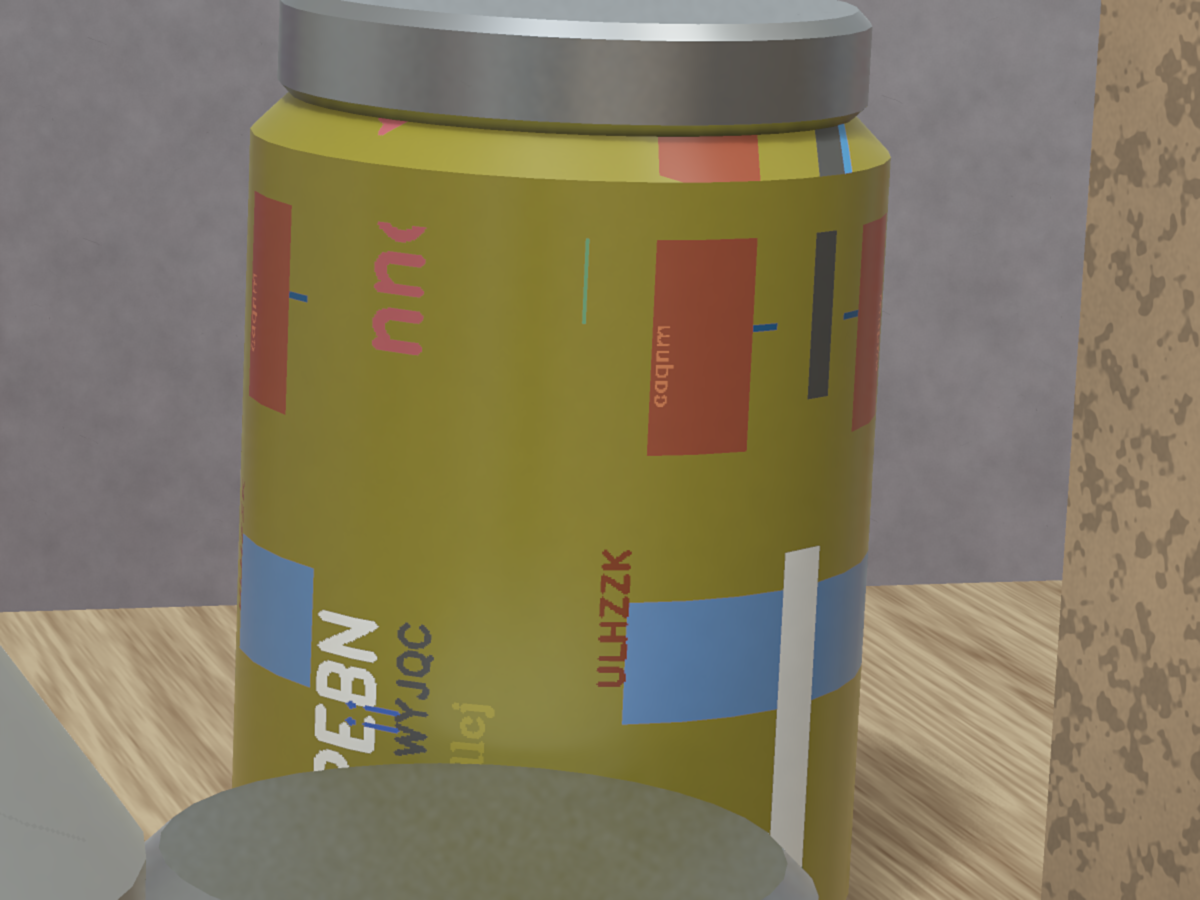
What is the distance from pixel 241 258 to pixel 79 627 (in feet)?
10.186

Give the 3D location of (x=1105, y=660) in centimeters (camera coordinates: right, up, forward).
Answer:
(6.0, -2.5, 49.1)

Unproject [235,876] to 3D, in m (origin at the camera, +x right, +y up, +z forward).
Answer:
(-0.043, -0.051, 0.488)

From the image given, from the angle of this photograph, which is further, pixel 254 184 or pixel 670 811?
pixel 254 184

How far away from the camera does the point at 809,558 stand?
21.94 inches

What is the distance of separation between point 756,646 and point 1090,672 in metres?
0.070

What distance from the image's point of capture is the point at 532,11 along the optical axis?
0.543 m

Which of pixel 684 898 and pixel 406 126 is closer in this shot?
pixel 684 898

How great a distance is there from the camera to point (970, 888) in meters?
0.616

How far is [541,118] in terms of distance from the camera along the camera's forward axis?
1.748ft

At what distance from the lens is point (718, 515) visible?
0.545 m

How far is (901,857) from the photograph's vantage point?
0.631 meters

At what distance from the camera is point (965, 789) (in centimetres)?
67.0

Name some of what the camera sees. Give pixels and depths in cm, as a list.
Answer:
- jar [565, 398]: 53.6 cm

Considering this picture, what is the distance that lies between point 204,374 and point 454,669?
3.347 metres

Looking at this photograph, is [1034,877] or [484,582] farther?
[1034,877]

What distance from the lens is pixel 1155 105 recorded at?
0.476 meters

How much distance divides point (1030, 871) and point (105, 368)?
130.64 inches
